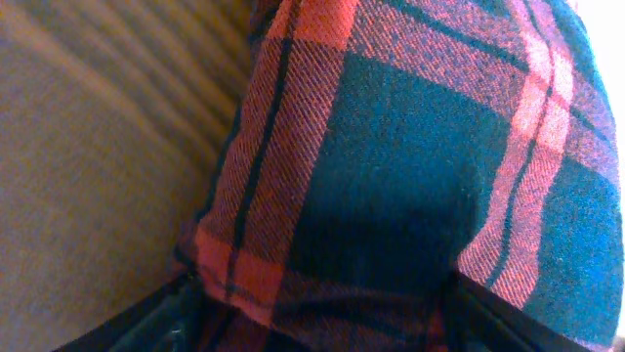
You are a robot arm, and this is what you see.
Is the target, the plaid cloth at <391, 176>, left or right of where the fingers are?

right

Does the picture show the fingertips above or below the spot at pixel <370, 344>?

above

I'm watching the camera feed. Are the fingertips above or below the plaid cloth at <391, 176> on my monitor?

below

